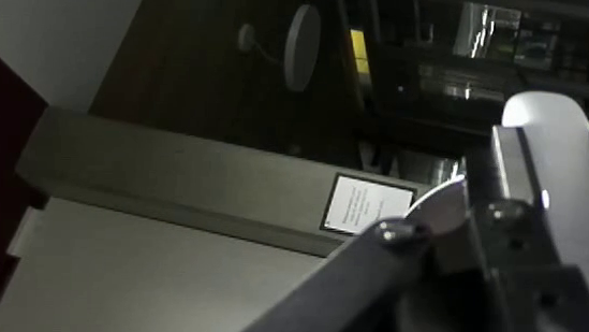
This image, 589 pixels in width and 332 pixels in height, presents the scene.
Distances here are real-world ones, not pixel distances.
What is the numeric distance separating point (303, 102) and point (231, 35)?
56.13 inches

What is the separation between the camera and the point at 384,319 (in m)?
0.114

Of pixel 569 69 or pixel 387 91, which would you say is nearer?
pixel 569 69

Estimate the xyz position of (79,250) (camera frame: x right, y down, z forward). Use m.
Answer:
(-0.804, 0.315, 3.064)

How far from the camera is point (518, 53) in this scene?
593.7cm

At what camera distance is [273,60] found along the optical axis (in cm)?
492.3

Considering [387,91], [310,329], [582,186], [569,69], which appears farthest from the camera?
[387,91]

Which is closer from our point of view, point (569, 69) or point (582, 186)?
point (582, 186)

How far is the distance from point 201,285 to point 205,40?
61.14 inches

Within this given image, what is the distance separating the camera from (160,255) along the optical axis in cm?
300.9

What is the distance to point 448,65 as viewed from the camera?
6.201 metres

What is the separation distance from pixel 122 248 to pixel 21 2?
3.240 ft

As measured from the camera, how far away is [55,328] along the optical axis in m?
2.962

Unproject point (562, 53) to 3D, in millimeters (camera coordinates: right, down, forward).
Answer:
(2219, -925, 5788)

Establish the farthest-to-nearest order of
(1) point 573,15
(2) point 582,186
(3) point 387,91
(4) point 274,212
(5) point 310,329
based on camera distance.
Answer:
(3) point 387,91 > (1) point 573,15 > (4) point 274,212 > (2) point 582,186 > (5) point 310,329

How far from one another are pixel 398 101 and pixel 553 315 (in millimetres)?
6562

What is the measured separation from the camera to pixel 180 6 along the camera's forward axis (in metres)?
3.710

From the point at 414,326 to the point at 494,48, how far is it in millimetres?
6180

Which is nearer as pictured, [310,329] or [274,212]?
[310,329]

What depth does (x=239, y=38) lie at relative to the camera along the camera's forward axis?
4.382 metres

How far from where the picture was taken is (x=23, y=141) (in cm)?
289.6

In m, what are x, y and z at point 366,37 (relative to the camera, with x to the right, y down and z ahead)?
(0.626, -1.119, 6.316)

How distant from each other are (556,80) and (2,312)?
15.121 feet
